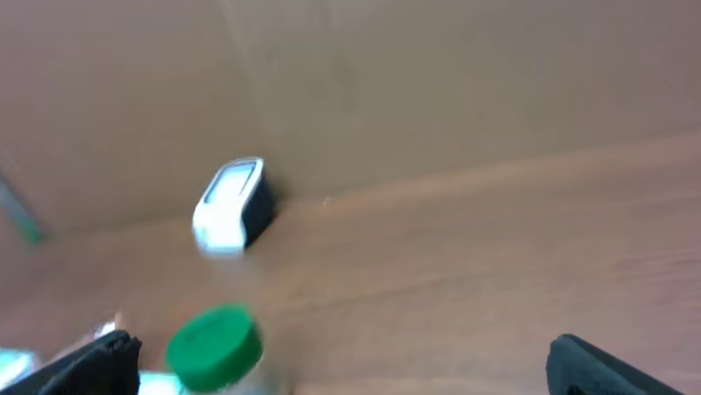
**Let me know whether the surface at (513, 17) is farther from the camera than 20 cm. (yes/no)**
Yes.

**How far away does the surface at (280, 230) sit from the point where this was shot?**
61 cm.

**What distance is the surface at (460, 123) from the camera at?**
58 cm.

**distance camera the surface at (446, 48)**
54 cm.

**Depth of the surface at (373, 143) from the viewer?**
63 cm.

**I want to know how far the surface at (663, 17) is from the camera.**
47 cm.

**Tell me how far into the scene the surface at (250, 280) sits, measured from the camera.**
50 cm.

